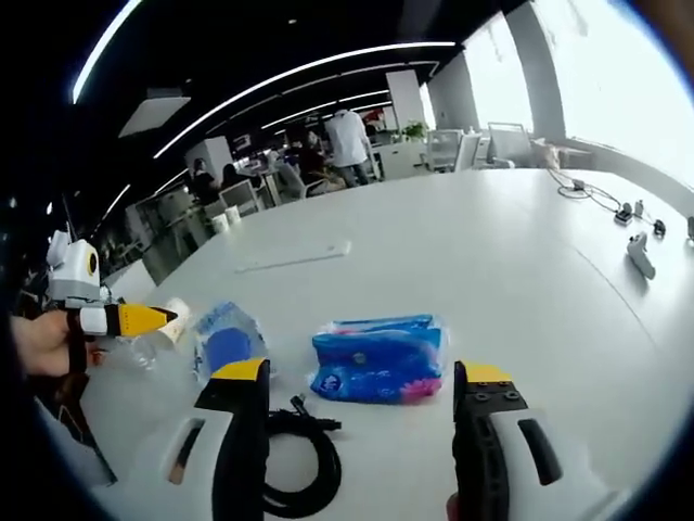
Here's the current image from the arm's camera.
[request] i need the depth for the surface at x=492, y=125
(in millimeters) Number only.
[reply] 1468
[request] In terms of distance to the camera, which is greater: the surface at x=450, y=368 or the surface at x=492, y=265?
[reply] surface at x=492, y=265
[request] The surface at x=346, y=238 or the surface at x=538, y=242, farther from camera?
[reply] surface at x=346, y=238
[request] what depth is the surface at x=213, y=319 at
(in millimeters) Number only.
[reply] 330
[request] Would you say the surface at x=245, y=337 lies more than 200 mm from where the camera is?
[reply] Yes
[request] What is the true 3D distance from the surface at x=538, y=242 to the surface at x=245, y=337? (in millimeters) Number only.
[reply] 523
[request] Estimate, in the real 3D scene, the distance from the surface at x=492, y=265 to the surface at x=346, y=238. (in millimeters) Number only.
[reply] 321
